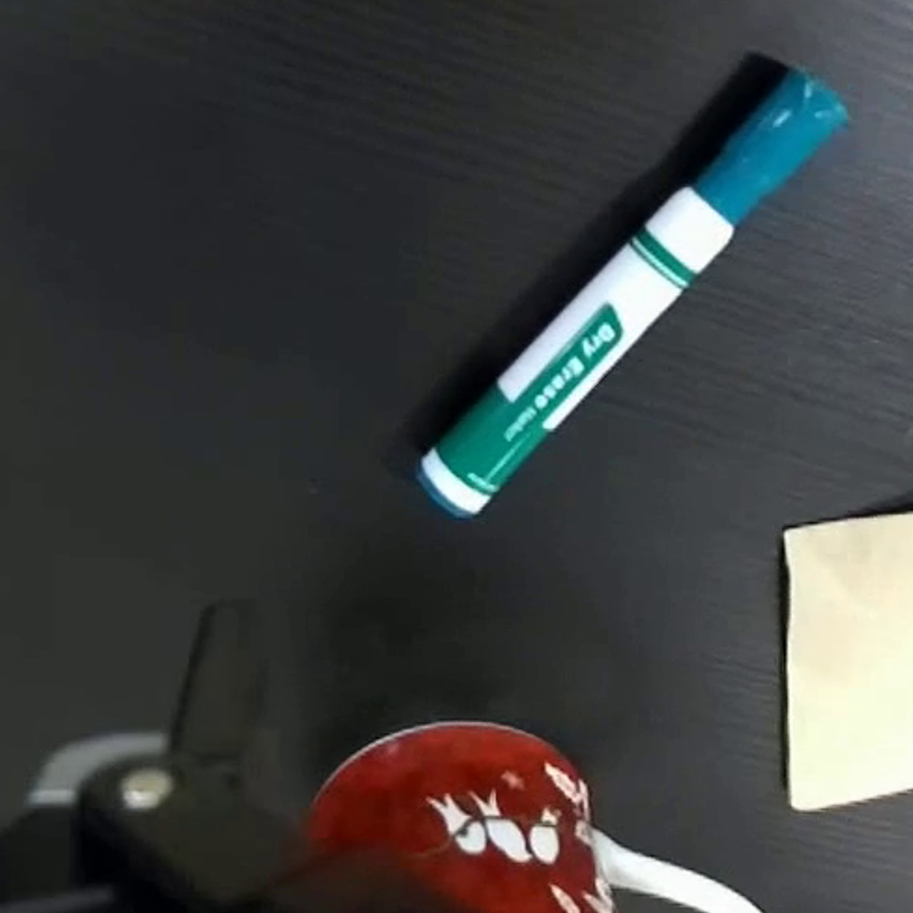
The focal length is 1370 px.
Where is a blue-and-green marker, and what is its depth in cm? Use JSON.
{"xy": [618, 307], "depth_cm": 32.9}
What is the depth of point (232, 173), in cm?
32.1
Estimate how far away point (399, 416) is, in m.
0.36
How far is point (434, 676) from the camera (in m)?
0.41
